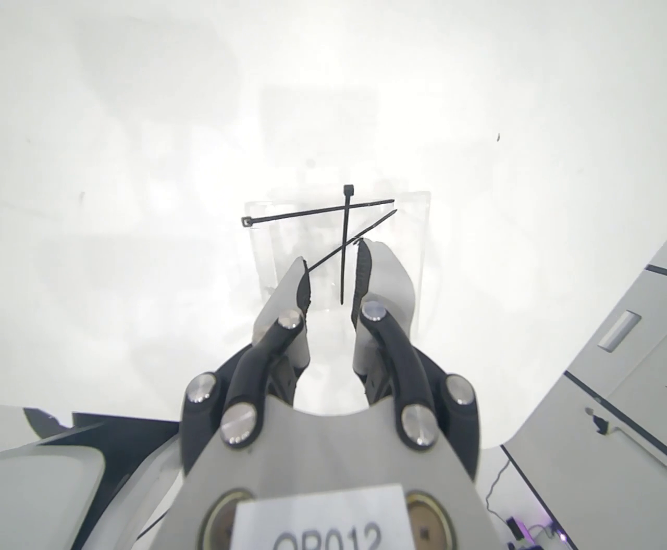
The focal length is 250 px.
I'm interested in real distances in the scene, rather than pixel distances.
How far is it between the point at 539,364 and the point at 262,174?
301 millimetres

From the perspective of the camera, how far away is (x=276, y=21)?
11.7cm

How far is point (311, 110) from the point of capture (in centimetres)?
13.3

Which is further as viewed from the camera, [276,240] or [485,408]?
[485,408]

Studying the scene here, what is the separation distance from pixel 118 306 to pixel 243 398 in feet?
0.52

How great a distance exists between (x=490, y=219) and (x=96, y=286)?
27.6 cm

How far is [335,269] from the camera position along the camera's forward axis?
167mm

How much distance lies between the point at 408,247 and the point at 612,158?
0.489 feet

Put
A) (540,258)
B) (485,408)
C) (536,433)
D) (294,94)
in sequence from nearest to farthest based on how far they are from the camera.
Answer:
(294,94), (540,258), (485,408), (536,433)

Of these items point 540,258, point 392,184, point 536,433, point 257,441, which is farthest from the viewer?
point 536,433

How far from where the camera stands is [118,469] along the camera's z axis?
1.231 feet

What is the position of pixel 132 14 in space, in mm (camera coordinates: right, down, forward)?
(-100, -123, 111)

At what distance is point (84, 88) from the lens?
0.390ft

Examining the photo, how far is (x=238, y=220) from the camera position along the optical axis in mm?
150

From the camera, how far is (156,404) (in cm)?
19.4

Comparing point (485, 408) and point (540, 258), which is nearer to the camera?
point (540, 258)

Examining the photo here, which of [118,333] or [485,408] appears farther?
[485,408]

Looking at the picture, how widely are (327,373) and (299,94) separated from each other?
0.20 meters

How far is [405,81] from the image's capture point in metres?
0.13

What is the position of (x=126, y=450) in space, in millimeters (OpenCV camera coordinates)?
(-378, 333, 412)

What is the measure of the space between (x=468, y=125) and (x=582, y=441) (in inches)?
43.12

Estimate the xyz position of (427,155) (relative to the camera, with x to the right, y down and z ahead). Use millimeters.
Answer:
(57, -69, 148)

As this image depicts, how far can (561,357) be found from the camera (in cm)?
23.3
